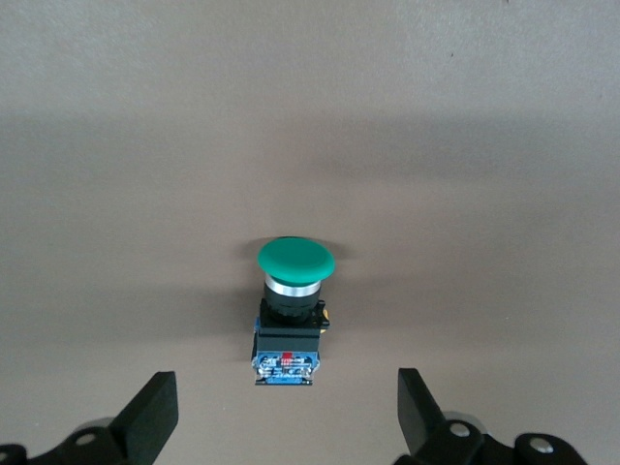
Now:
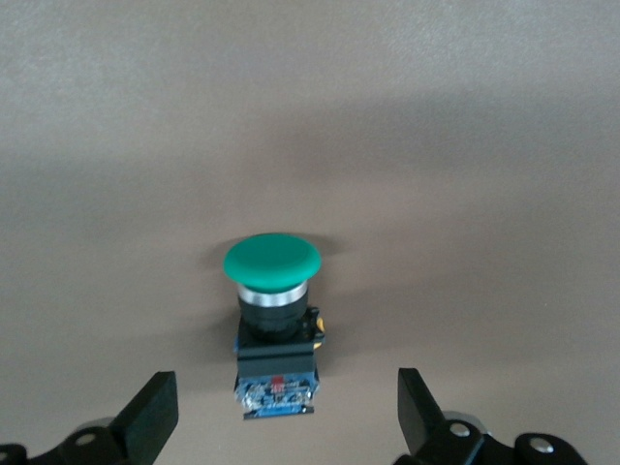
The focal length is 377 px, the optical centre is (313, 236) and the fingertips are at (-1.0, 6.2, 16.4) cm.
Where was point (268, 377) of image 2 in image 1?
[280, 352]
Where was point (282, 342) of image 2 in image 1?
[295, 325]
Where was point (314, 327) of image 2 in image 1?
[321, 316]
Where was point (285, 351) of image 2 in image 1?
[297, 333]
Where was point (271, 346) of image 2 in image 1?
[286, 327]
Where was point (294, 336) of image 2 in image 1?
[305, 322]
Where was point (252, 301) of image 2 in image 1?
[276, 290]
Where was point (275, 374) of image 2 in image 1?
[286, 350]
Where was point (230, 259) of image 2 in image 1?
[262, 255]
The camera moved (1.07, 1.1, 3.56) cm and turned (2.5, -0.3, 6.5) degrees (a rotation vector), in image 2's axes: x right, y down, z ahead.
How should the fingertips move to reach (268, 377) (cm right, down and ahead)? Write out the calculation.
Same point in image 1: (280, 352)
Lens distortion: small
Without the rotation = (280, 352) rotated by (-2.5, 0.3, -6.5) degrees = (296, 373)
Shift in x = 296 - 268 = 28 px
Pixels from centre = 296 - 313 = -17 px
Depth = (focal length * move right - pixels from centre * move ahead) / shift = (377 * 1.07 - (-17) * 3.56) / 28 = (403.39 - (-60.52)) / 28 = 463.91 / 28 = 16.6 cm
Right of the camera = (x - centre x) * depth / focal length = (268 - 313) * 16.6 / 377 = -2.0 cm
Down from the camera = (y - centre y) * depth / focal length = (377 - 236) * 16.6 / 377 = 6.2 cm
Offset = (right, down, depth) - fingertips = (-2.0, 6.2, 16.6) - (-1.0, 6.2, 16.4) = (-1.0, 0.0, 0.2) cm
Is that point where the fingertips would close? yes
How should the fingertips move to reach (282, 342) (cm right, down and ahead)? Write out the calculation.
Same point in image 1: (295, 325)
Lens distortion: small
Without the rotation = (295, 325) rotated by (-2.5, 0.3, -6.5) degrees = (308, 344)
Shift in x = 308 - 282 = 26 px
Pixels from centre = 308 - 313 = -5 px
Depth = (focal length * move right - pixels from centre * move ahead) / shift = (377 * 1.07 - (-5) * 3.56) / 26 = (403.39 - (-17.8)) / 26 = 421.19 / 26 = 16.2 cm
Right of the camera = (x - centre x) * depth / focal length = (282 - 313) * 16.2 / 377 = -1.3 cm
Down from the camera = (y - centre y) * depth / focal length = (342 - 236) * 16.2 / 377 = 4.6 cm
Offset = (right, down, depth) - fingertips = (-1.3, 4.6, 16.2) - (-1.0, 6.2, 16.4) = (-0.3, -1.6, -0.2) cm
Is that point where the fingertips would close? maybe
